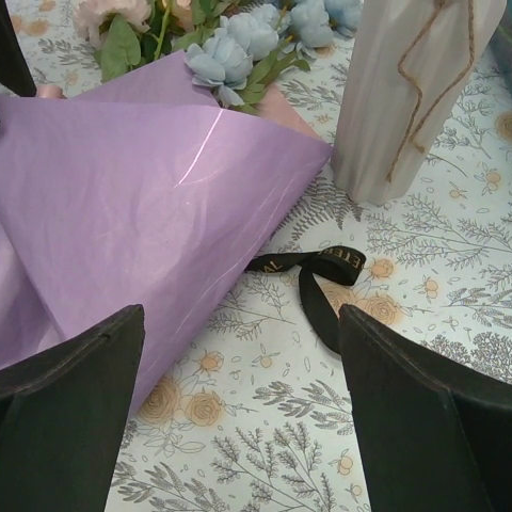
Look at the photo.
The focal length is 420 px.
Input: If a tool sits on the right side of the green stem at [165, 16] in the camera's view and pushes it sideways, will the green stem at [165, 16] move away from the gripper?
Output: yes
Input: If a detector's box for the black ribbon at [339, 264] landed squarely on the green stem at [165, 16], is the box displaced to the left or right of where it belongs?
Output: left
